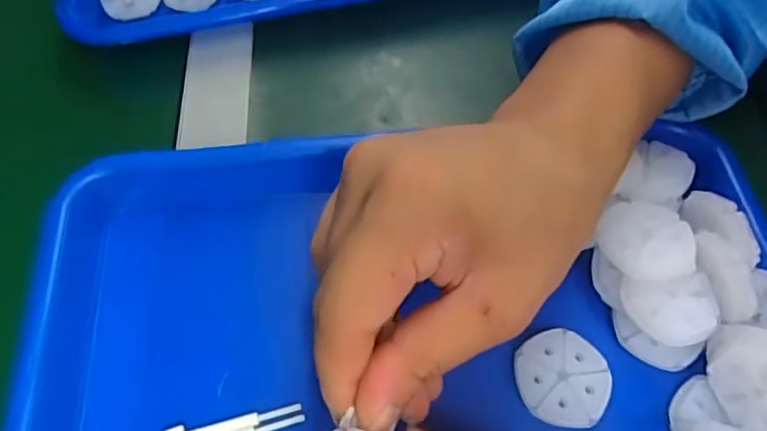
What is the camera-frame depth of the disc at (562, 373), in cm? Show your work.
Edges: (562, 328), (562, 428)
Real size parallel to the image plane ≈ 4.3 cm
Size in pixels = 428 − 328 = 100 px
Focal length ≈ 580 px
Depth = focal length × real size ÷ size in pixels = 580 × 4.3 ÷ 100 = 24.9 cm
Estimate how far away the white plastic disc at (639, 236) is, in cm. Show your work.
Edges: (594, 241), (695, 241)
Real size parallel to the image plane ≈ 4.4 cm
Size in pixels = 695 − 594 = 101 px
Depth = focal length × real size ÷ size in pixels = 580 × 4.4 ÷ 101 = 25.3 cm
